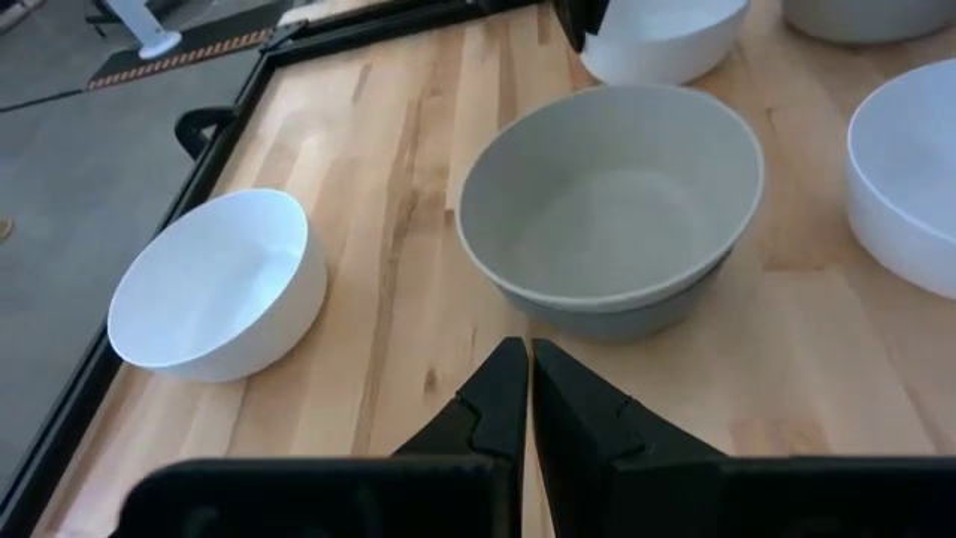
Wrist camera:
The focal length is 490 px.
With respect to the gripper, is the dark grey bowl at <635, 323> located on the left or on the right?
right
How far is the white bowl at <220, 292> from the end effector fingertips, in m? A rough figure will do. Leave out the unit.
0.38
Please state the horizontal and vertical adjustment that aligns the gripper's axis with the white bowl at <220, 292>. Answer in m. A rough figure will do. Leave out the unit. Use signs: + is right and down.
(-0.24, 0.10)
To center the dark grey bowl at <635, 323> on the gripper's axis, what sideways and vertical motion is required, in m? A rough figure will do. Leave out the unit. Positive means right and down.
(0.08, 0.06)
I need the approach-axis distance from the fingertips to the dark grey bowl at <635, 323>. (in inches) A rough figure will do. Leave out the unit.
6
